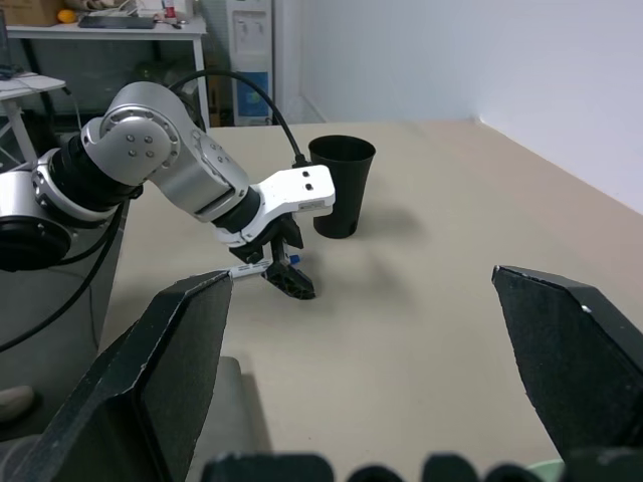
Query: Say the depth of point (x=36, y=240). No need to be exact. Tell me briefly.
Result: 30 cm.
Query: Tell me the distance from the viewpoint to point (x=357, y=208). No need to be exact. Tell me briefly.
Result: Its depth is about 51 cm.
Query: Can you see whether point (x=248, y=263) or point (x=77, y=139) is farther from the camera? Tell me briefly.
Result: My answer is point (x=248, y=263).
